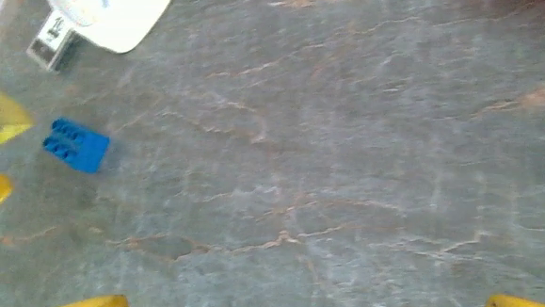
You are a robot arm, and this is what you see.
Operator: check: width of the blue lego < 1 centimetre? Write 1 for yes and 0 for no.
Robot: 0
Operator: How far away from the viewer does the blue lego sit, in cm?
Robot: 28.8 centimetres
